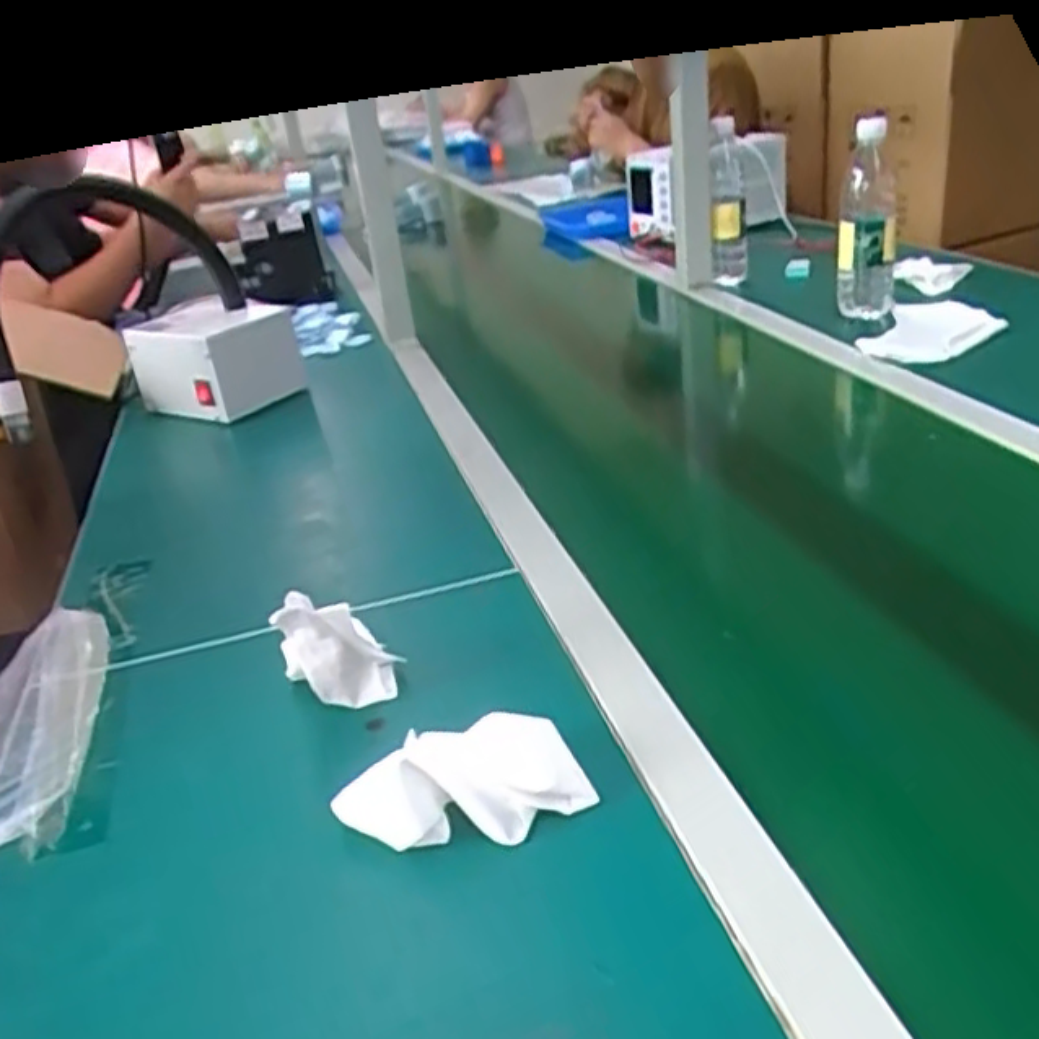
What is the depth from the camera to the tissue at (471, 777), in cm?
49.8
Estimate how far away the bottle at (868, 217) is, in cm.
119.4
